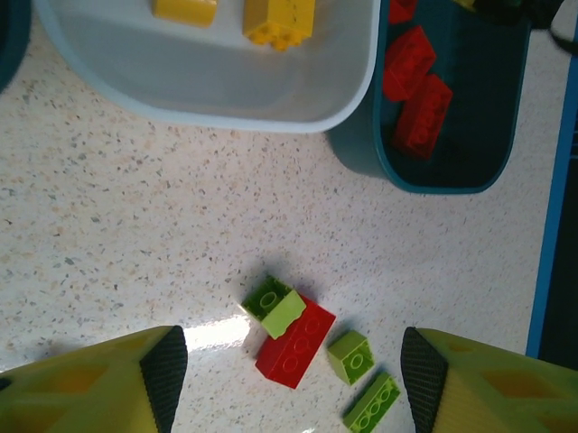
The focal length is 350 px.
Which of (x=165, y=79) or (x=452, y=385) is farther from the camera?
(x=165, y=79)

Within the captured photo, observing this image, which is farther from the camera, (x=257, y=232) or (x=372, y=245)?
(x=372, y=245)

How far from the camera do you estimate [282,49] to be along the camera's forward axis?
23.0 centimetres

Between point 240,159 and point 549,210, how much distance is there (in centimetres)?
48.6

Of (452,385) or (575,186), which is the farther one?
(575,186)

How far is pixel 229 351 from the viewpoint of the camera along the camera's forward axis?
0.841 ft

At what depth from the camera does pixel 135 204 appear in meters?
0.207

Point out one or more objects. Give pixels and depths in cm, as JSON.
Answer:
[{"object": "red brick", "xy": [295, 341], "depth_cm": 25.9}, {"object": "white tray", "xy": [225, 99], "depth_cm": 22.3}]

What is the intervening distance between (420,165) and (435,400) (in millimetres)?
274

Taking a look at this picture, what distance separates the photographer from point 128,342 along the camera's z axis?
0.078m

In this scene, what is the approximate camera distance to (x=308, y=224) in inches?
10.86

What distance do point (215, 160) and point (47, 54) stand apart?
0.333 ft

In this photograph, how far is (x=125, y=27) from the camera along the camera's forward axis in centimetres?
18.7

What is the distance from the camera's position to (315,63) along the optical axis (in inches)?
8.90

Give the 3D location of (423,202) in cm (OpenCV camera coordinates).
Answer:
(13.2, -1.3, 34.6)

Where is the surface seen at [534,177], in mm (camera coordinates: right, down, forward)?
(324, -51, 460)

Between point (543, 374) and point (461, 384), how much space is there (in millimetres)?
16

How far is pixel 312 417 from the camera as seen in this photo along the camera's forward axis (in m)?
0.312
